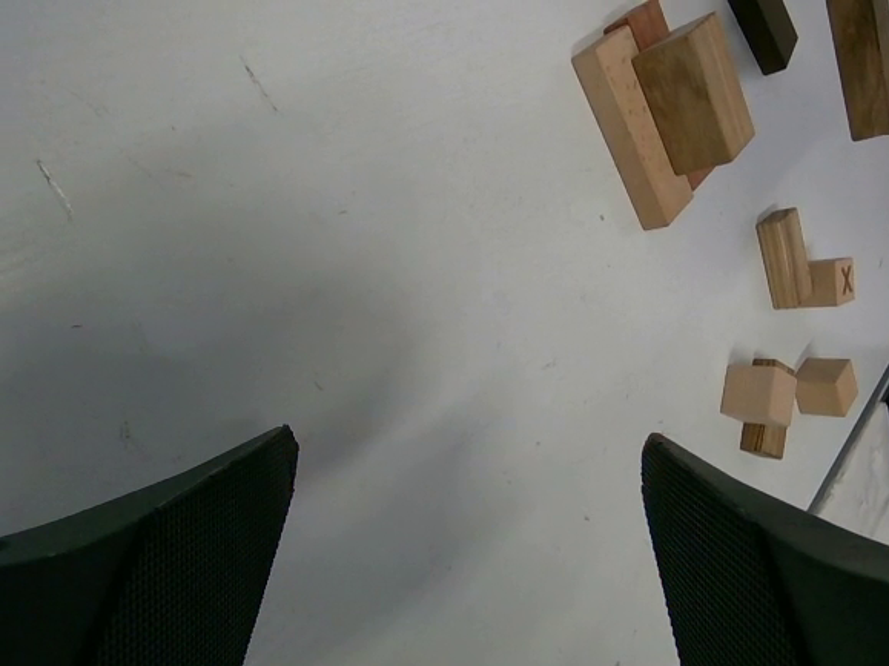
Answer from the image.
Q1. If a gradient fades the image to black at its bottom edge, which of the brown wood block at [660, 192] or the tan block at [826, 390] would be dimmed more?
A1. The tan block

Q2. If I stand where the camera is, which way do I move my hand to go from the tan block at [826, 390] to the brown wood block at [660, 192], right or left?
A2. Left

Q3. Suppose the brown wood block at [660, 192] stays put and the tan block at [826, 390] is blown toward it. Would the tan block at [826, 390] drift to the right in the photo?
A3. No

